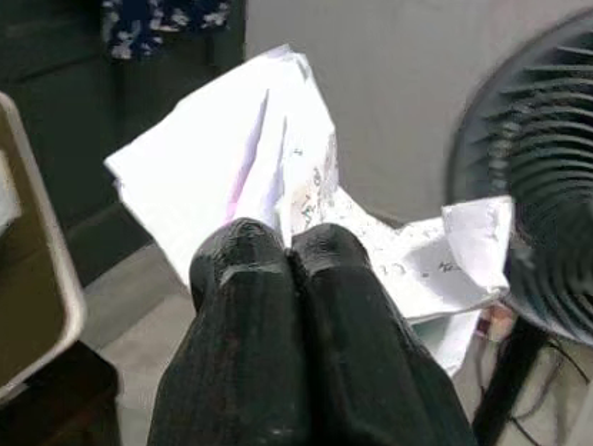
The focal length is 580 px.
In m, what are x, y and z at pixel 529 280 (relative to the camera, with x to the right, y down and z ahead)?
(0.177, 0.044, 0.458)

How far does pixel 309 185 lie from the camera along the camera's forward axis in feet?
0.45

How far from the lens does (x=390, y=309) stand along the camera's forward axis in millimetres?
74

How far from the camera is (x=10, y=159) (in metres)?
0.37

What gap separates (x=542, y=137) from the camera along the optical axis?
421 mm

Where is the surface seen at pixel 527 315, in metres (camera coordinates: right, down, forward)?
(0.179, 0.072, 0.467)

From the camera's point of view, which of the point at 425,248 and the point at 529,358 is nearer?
the point at 425,248

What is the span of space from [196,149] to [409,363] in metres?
0.08

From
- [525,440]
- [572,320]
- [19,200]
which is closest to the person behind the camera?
[19,200]

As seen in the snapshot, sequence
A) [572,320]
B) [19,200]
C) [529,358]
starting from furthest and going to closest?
[529,358] → [572,320] → [19,200]

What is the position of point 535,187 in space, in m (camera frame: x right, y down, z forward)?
(0.172, -0.026, 0.436)

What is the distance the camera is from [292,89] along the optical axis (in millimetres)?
143

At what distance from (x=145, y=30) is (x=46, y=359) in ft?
2.10

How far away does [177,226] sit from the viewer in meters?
0.13

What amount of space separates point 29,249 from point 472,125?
1.075 ft

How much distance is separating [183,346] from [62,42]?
96.3cm

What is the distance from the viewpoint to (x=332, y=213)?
14.2 cm

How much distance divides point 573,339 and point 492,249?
0.38 m

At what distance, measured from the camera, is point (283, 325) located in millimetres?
68

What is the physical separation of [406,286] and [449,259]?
12 mm

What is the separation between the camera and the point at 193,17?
106.3 centimetres

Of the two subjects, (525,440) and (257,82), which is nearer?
(257,82)

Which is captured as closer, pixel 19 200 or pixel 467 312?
pixel 467 312
